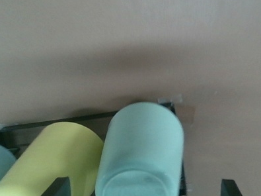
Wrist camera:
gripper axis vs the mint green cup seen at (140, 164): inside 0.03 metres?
Yes.
